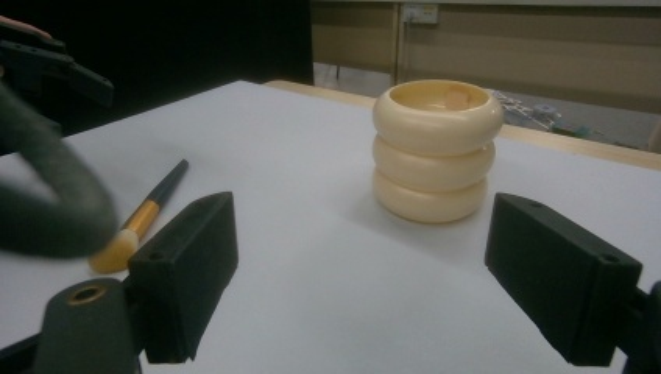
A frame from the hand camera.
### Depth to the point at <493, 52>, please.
1.527 m.

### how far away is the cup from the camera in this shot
0.254 m.

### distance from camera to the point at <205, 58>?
0.852 m.

